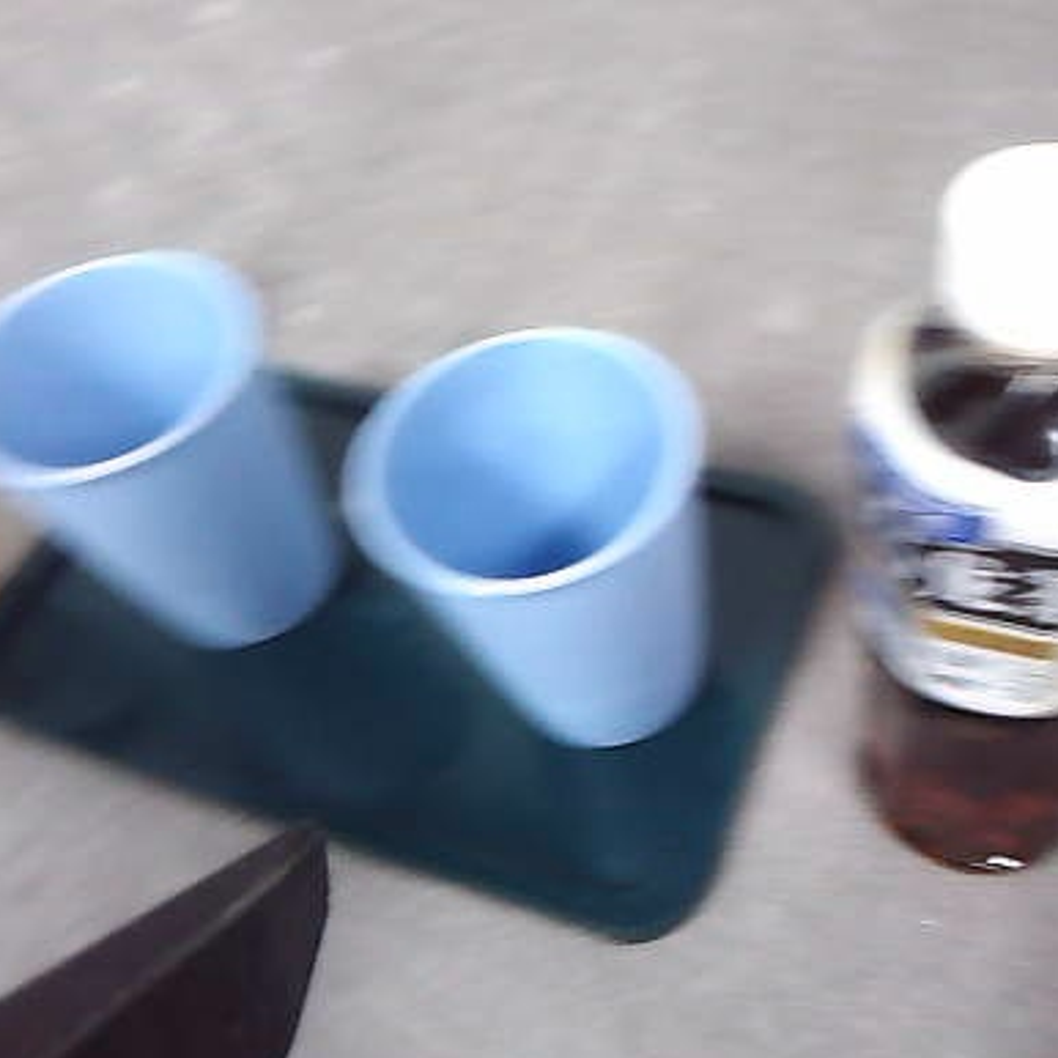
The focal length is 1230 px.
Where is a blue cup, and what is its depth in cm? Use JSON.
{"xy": [524, 478], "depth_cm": 36.1}
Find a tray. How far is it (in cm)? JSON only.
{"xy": [354, 724], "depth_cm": 39.1}
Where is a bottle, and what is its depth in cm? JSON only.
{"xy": [1037, 409], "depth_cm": 20.4}
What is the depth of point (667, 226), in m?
0.511
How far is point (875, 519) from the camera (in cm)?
23.8
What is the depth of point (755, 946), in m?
0.342
